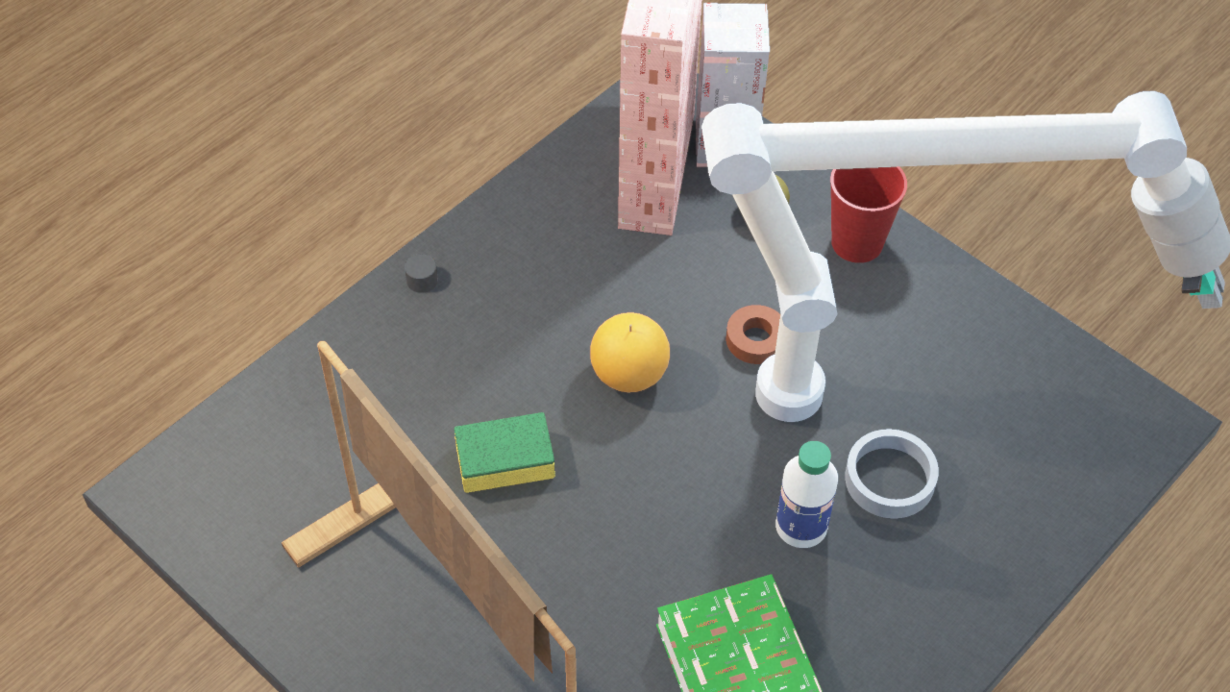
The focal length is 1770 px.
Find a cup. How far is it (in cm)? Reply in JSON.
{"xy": [863, 225], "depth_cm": 190.9}
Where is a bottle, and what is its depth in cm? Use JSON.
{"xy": [807, 496], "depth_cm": 168.7}
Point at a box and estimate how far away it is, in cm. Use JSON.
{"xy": [655, 110], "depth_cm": 183.4}
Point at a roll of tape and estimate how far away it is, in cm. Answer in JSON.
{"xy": [750, 321], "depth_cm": 191.0}
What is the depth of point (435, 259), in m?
1.973
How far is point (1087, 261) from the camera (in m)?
2.817
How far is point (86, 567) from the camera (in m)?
2.482
